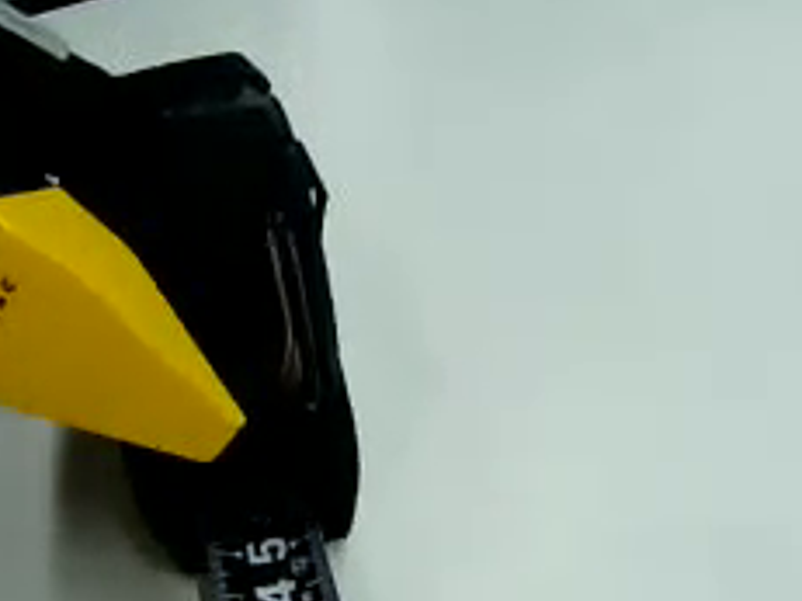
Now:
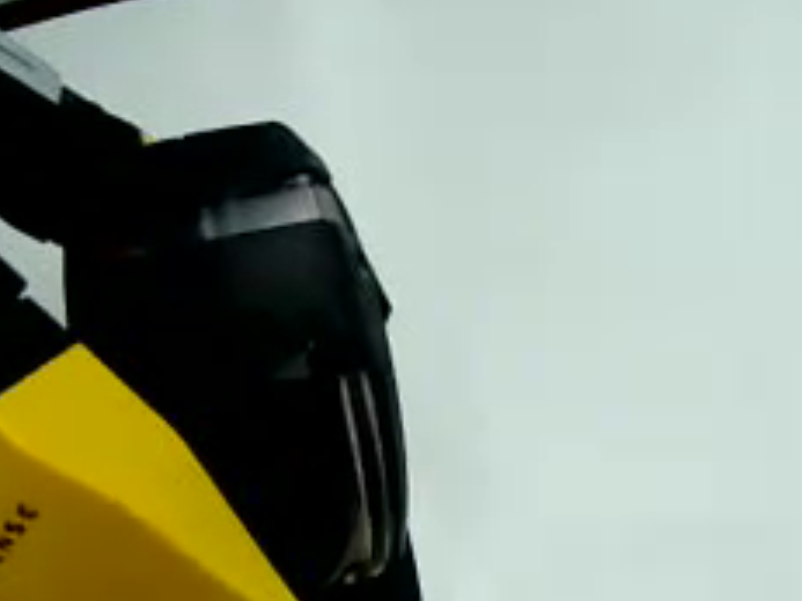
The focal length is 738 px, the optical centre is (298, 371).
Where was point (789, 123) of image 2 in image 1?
[758, 91]
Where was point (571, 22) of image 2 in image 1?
[554, 3]
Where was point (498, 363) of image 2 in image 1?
[458, 289]
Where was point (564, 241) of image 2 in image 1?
[527, 190]
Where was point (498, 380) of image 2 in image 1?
[458, 303]
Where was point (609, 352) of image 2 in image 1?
[562, 281]
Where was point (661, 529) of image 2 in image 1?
[602, 428]
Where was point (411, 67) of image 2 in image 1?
[398, 44]
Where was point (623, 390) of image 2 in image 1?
[573, 313]
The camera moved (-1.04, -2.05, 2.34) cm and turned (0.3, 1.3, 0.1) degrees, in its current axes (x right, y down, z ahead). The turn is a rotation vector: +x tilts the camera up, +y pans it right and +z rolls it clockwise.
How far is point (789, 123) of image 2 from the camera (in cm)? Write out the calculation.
Same point in image 1: (758, 91)
Lens distortion: too large to triangulate
Depth ≈ 27.3 cm
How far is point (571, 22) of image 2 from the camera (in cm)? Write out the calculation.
Same point in image 1: (554, 3)
Lens distortion: too large to triangulate
Depth ≈ 35.5 cm
